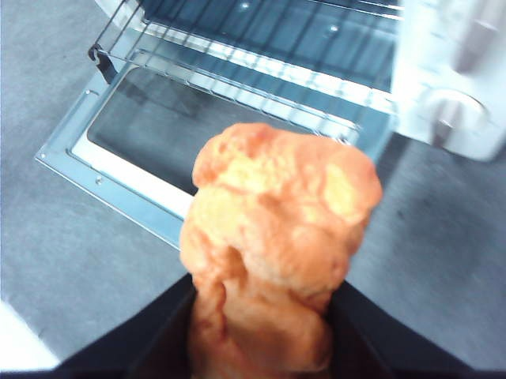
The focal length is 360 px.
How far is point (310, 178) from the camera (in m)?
0.089
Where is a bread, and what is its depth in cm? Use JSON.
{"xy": [277, 220], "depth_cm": 8.4}
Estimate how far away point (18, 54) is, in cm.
49.3
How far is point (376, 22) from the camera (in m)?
0.310
